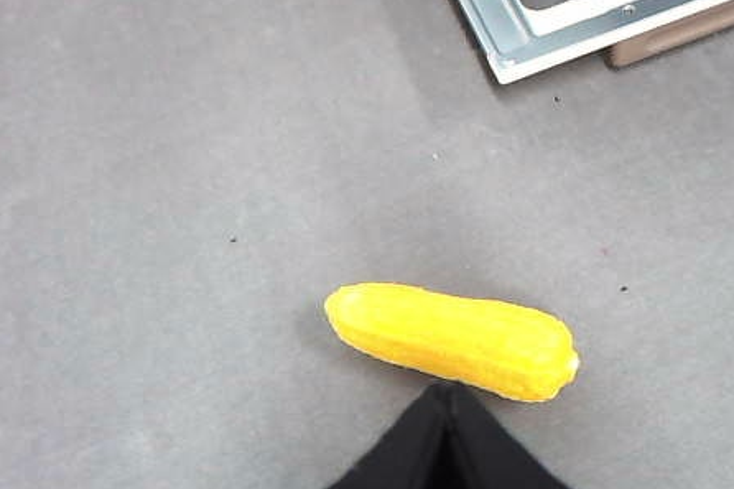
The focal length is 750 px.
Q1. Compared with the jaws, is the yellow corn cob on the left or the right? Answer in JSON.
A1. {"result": "right"}

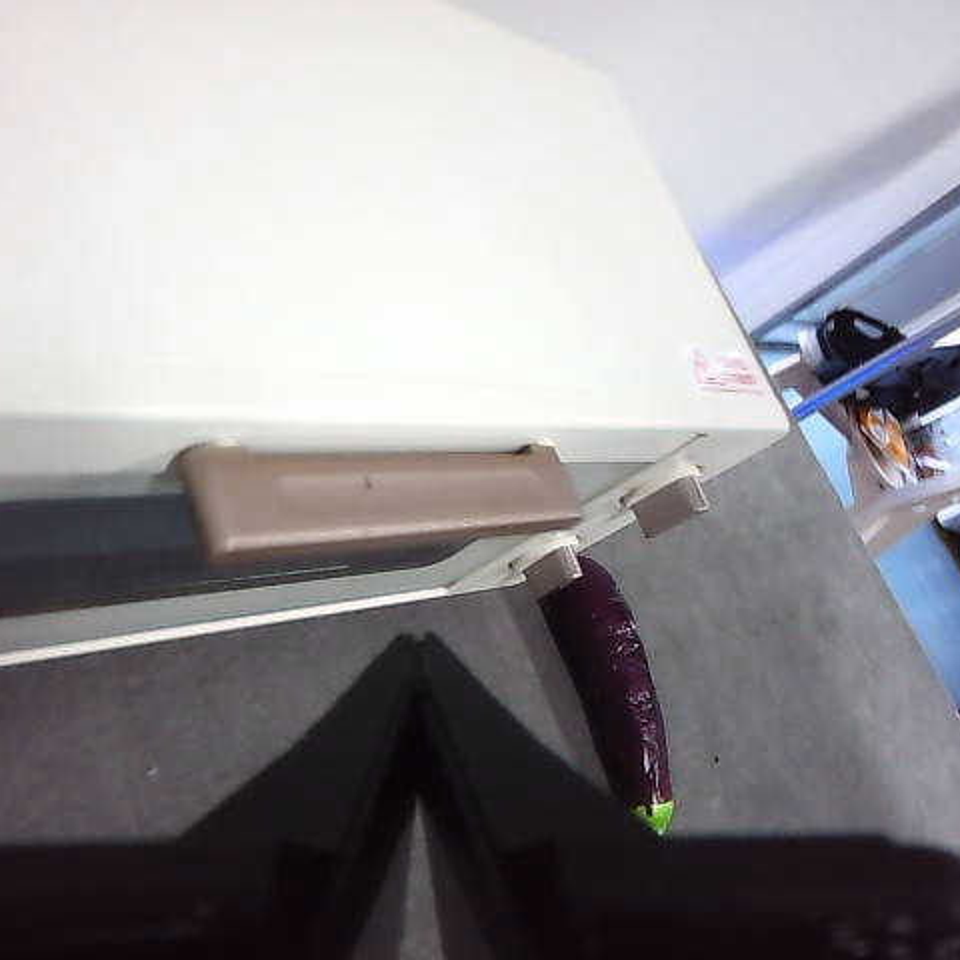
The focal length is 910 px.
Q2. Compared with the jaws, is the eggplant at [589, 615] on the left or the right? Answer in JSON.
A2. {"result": "right"}

